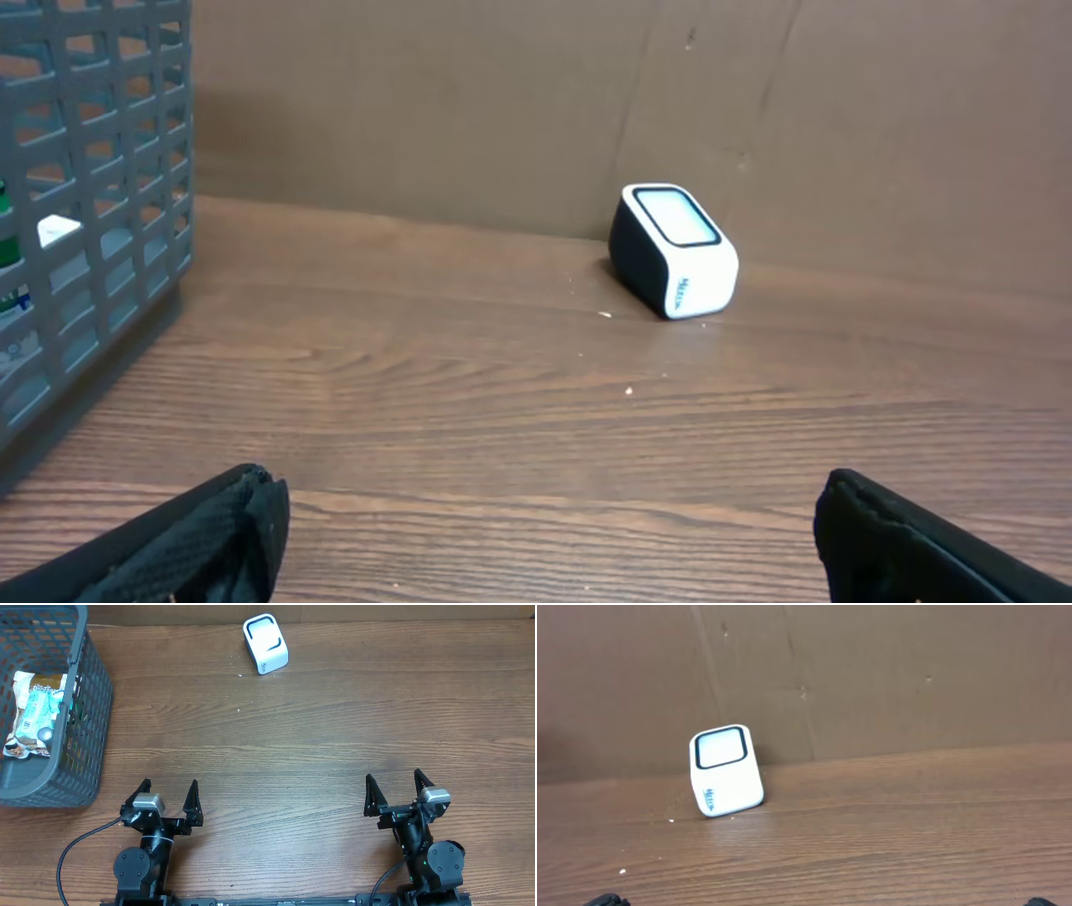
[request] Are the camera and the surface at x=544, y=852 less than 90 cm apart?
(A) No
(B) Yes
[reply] (B) Yes
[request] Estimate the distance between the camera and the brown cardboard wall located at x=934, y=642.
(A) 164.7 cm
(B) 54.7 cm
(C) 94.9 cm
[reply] (B) 54.7 cm
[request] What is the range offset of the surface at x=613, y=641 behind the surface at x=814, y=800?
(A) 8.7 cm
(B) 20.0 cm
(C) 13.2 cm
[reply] (C) 13.2 cm
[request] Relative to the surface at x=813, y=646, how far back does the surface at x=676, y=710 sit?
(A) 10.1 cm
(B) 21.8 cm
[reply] (A) 10.1 cm
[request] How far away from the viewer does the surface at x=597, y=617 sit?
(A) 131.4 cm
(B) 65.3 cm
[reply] (B) 65.3 cm
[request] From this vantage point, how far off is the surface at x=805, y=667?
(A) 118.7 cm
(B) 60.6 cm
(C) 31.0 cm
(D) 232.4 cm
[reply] (B) 60.6 cm
